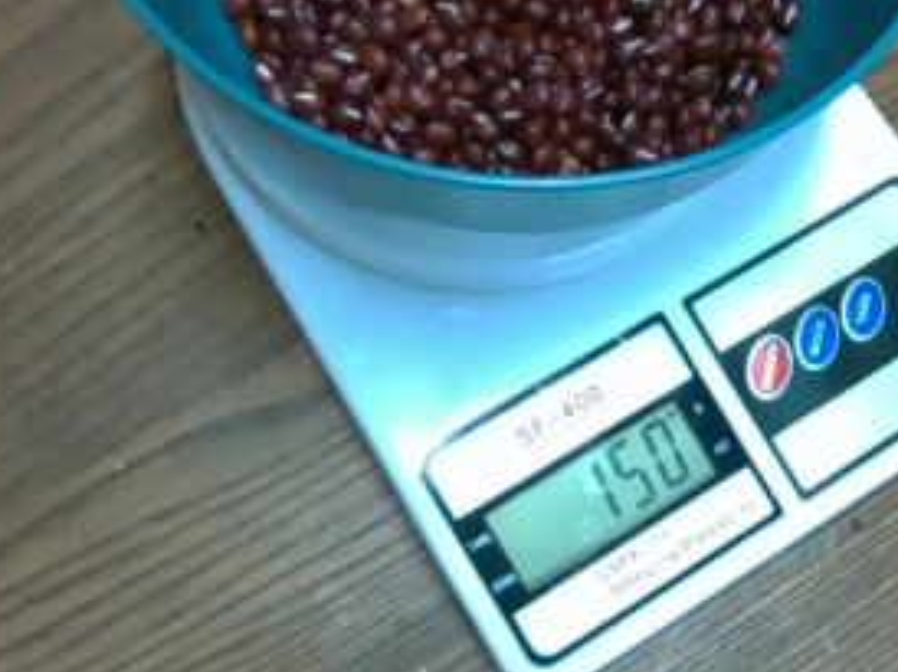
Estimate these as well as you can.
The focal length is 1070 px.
If the display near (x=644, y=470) slid sideways at a constant speed, which way, left or right, would get it out of the photo sooner?
(A) left
(B) right
B

To grab the display, should the gripper move toward the right or left side of the image?
(A) right
(B) left
A

